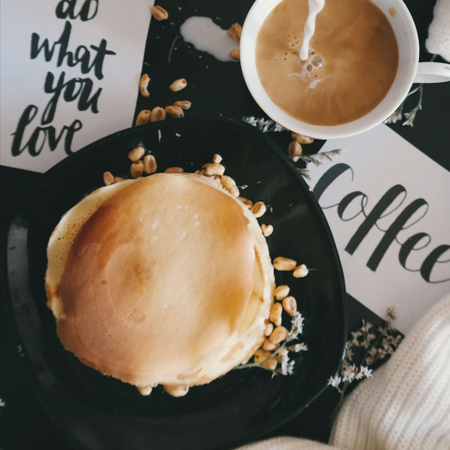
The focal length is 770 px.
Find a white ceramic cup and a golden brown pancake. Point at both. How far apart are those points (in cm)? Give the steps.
White ceramic cup: at (398, 27), depth ≈ 41.4 cm
Golden brown pancake: at (160, 280), depth ≈ 40.2 cm
Offset in the image plane ≈ 18.6 cm
Depth offset = 41.4 - 40.2 = 1.2 cm
Total distance = √(offset in the image plane² + depth offset²) = √(18.6² + 1.2²) = 18.6 cm
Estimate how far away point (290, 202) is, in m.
0.444
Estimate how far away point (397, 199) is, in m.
0.464
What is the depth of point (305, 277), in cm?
45.2
